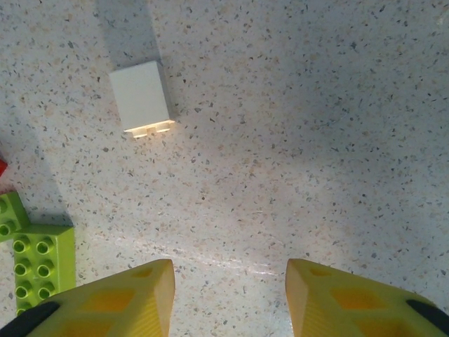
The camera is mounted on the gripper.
In the camera image, with column numbers increasing rightward, does the white lego seen at 139,87 have a smaller or larger column number than the gripper?
Answer: smaller
Which direction, left or right as seen by the camera, moves the white lego seen at 139,87 horizontally farther from the lime green brick seen at 44,247?
Answer: right
Which half of a mirrored copy of this photo contains the lime green brick seen at 44,247, left or right?
Answer: right
